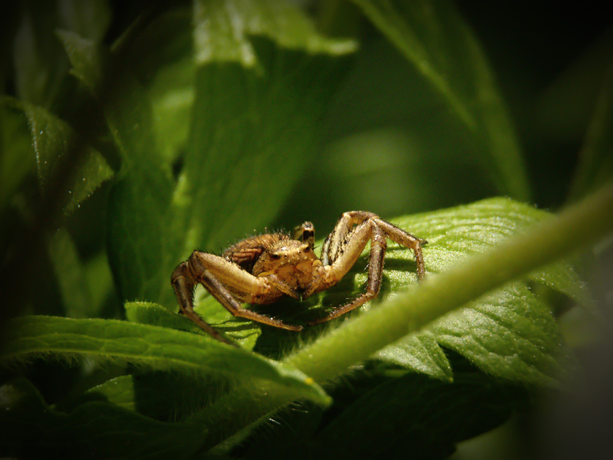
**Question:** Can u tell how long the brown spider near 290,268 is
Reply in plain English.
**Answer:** Roughly 12 mm.

